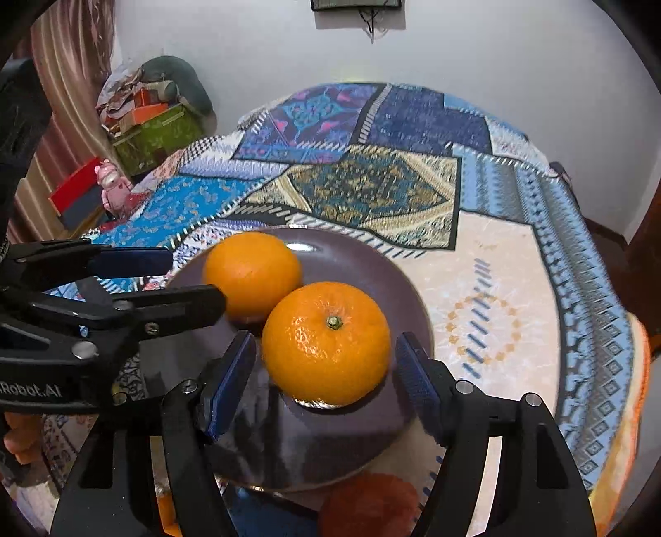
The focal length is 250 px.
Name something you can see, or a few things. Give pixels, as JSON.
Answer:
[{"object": "pink toy", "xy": [110, 181]}, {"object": "reddish-orange fruit", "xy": [367, 504]}]

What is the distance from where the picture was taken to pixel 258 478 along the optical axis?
9.8cm

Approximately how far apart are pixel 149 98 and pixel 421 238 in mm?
1620

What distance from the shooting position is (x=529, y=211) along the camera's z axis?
22.4 cm

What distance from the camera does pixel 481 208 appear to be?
0.808 feet

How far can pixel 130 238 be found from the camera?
25.3 centimetres

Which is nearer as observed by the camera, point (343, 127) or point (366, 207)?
point (366, 207)

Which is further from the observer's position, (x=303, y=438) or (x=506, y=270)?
(x=506, y=270)

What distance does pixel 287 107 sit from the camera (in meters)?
0.412

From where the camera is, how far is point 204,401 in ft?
0.221

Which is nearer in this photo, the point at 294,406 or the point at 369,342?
the point at 369,342

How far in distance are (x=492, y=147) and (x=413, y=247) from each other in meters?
0.261

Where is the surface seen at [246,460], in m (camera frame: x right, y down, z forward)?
(-0.042, 0.101, 0.107)

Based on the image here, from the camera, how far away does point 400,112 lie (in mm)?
368

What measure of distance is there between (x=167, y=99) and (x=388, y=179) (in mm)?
1528

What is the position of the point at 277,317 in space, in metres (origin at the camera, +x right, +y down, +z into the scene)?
(-0.023, 0.021, 0.123)

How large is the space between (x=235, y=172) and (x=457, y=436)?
0.428 m

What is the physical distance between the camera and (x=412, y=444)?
11.4 cm
